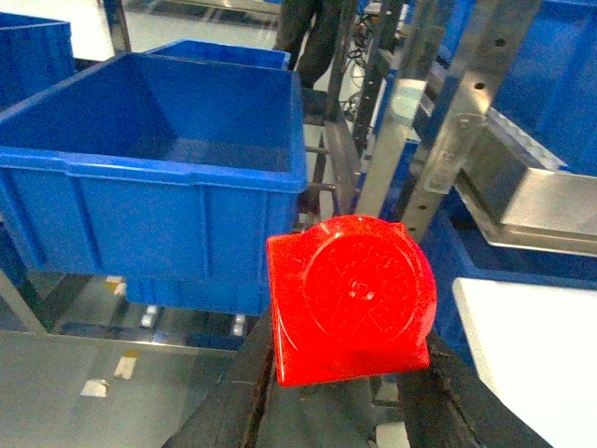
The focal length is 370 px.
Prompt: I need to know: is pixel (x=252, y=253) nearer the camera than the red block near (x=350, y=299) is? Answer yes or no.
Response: No

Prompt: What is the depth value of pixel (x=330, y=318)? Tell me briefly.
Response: I'd estimate 6.9 cm.

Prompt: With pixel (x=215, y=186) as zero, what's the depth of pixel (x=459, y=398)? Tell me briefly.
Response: Looks like -31.4 cm.

